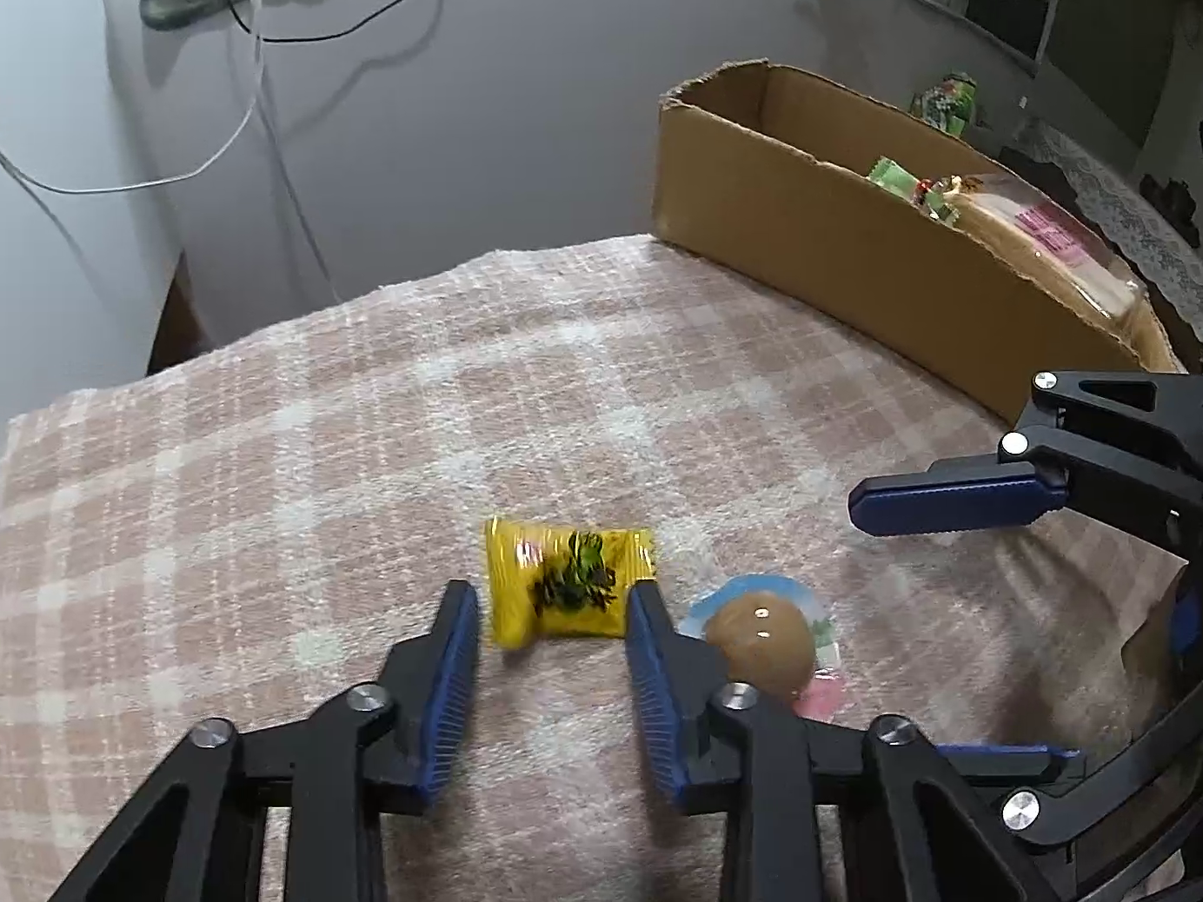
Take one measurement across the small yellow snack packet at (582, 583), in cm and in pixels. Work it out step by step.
Actual size ≈ 3.3 cm
Endpoints: (489, 583), (634, 583)
Size in pixels = 634 − 489 = 145 px
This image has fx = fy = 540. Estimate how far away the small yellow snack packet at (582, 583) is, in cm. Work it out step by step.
Distance from the camera = focal length × actual size / size in pixels = 540 × 3.3 / 145 = 12.3 cm
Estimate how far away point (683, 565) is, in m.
0.129
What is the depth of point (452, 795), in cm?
9.7
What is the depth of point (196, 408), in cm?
15.3
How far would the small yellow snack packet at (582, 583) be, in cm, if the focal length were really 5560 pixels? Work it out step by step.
Distance from the camera = focal length × actual size / size in pixels = 5560 × 3.3 / 145 = 126.5 cm
